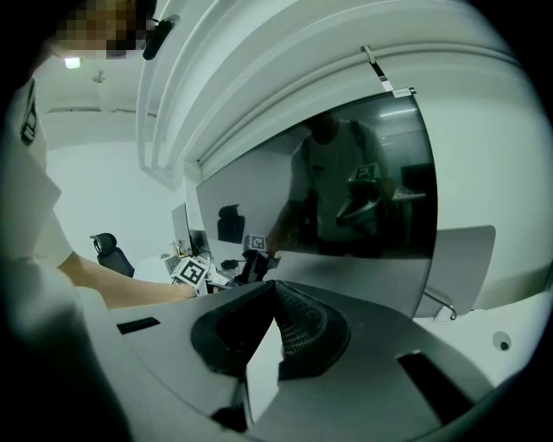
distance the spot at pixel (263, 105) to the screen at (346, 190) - 87.7 cm
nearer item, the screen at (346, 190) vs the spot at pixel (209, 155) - the screen at (346, 190)
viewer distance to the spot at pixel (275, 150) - 20.8 cm
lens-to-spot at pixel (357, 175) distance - 14.3 cm
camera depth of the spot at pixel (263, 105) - 68.2 cm
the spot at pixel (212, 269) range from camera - 74.7 cm
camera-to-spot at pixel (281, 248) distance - 25.1 cm
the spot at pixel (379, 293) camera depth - 15.2 cm
